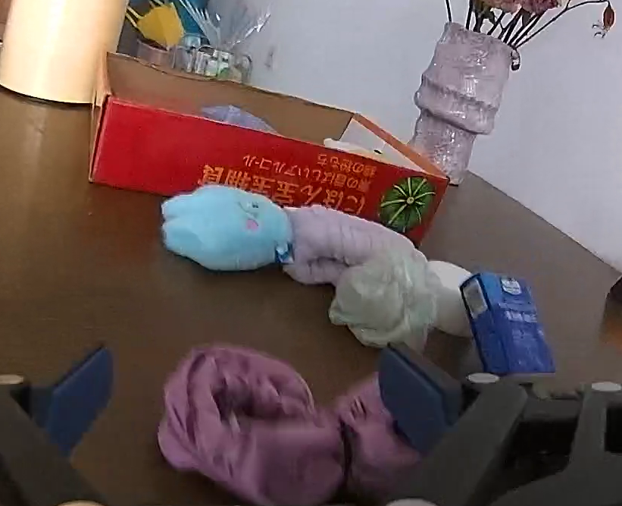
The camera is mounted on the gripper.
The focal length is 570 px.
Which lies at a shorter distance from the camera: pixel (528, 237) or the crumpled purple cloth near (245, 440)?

The crumpled purple cloth near (245, 440)

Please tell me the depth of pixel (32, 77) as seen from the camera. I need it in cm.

55.2 cm

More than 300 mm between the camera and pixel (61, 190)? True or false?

True

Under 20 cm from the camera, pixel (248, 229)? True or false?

False

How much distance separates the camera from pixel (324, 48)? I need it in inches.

69.0 in

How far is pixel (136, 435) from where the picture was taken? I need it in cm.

21.6 cm

